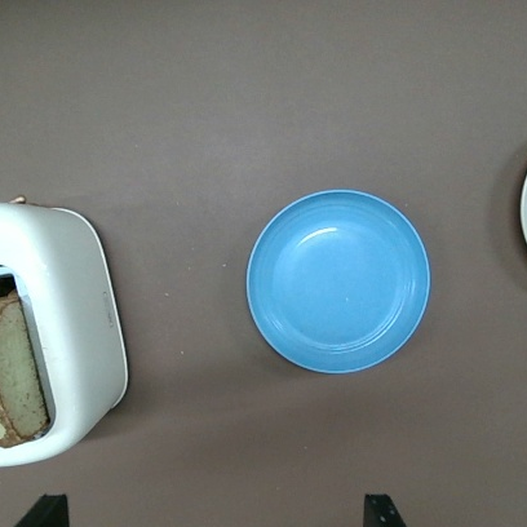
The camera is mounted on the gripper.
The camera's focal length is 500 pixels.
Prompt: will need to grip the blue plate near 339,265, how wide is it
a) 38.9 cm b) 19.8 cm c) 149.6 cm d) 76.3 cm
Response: b

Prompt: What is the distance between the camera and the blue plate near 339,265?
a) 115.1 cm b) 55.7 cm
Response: b

